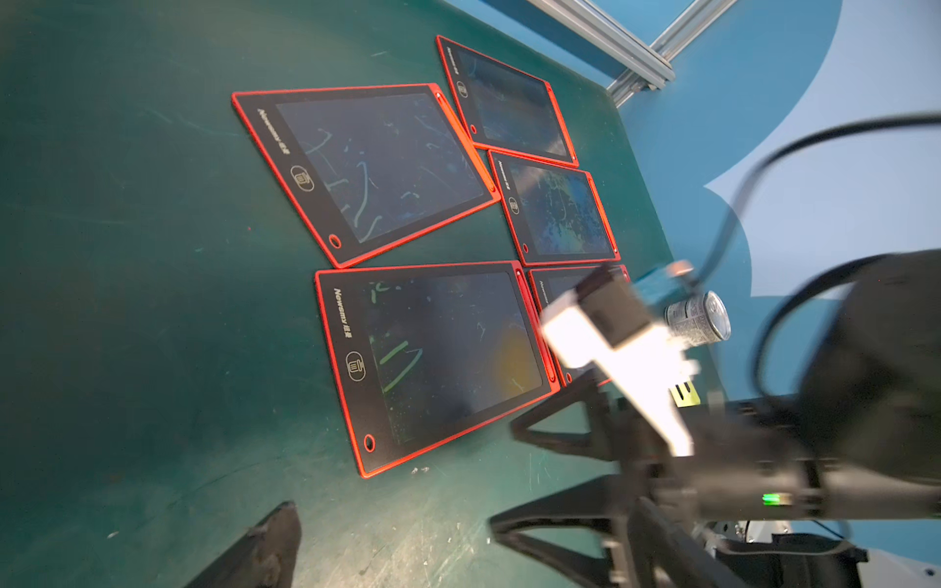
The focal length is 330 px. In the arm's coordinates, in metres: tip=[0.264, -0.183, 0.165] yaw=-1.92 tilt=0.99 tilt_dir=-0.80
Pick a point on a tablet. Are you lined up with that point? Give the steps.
Tablet: at (370, 154)
Where the gripper would land, going straight down: (337, 478)
Error right in the picture ≈ -0.006 m, ignoring height (the point only appears right of the landing spot because of the viewpoint)
Error up in the picture ≈ 0.248 m
Picture right, in the arm's axes = (cos(yaw), sin(yaw)) = (cos(-1.92), sin(-1.92)) = (-0.342, -0.940)
Picture up, in the arm's axes = (-sin(yaw), cos(yaw)) = (0.940, -0.342)
Move = error right * picture right + error up * picture up = -0.006 * (-0.342, -0.940) + 0.248 * (0.940, -0.342) = (0.235, -0.079) m
Target = tip + move = (0.264, -0.183) + (0.235, -0.079) = (0.499, -0.262) m
Length of the move = sqrt(0.235^2 + (-0.079)^2) = 0.248 m
Lined up (within 0.02 m)? 0.248 >= 0.02, so no
